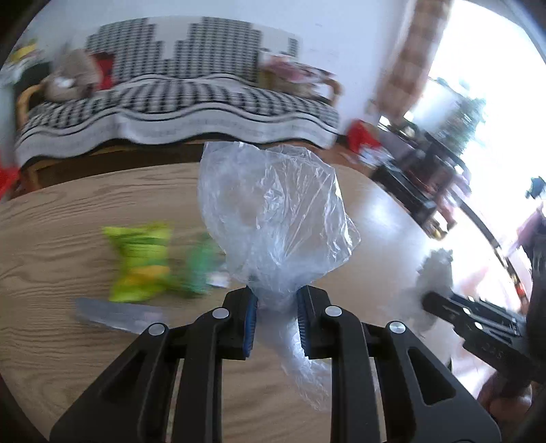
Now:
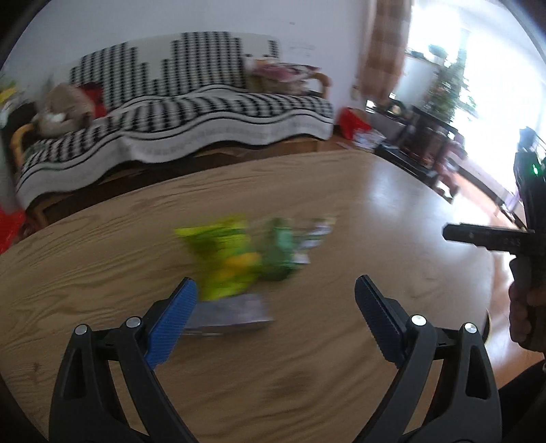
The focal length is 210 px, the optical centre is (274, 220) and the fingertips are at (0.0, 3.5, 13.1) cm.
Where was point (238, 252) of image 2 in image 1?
[145, 263]
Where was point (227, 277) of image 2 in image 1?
[131, 284]
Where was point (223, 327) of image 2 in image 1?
[119, 329]
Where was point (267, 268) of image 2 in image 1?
[174, 284]
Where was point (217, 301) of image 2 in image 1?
[119, 304]
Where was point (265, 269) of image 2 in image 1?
[173, 284]
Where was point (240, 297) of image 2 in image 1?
[141, 306]
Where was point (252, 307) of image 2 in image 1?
[150, 318]
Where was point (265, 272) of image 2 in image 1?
[173, 287]
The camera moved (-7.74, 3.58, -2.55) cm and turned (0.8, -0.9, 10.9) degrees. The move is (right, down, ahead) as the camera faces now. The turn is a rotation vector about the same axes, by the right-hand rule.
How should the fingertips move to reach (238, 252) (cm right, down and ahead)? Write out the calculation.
In image 1: (145, 263)
Lens distortion: too large to triangulate
Estimated depth ≈ 20.5 cm
Right of the camera = (x - centre x) * depth / focal length = (238 - 274) * 20.5 / 210 = -3.5 cm
Down from the camera = (y - centre y) * depth / focal length = (252 - 220) * 20.5 / 210 = 3.1 cm
Offset = (right, down, depth) - fingertips = (-3.5, 3.1, 20.5) - (0.0, 3.5, 13.1) = (-3.5, -0.4, 7.4) cm
If I closed now, would that point be between the fingertips? no
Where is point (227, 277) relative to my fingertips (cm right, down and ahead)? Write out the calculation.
In image 1: (131, 284)
Lens distortion: too large to triangulate
Estimated depth ≈ 19.6 cm
Right of the camera ≈ -4.6 cm
Down from the camera ≈ 5.5 cm
Offset = (right, down, depth) - fingertips = (-4.6, 5.5, 19.6) - (0.0, 3.5, 13.1) = (-4.6, 2.0, 6.5) cm
If I closed now, would that point be between the fingertips? no
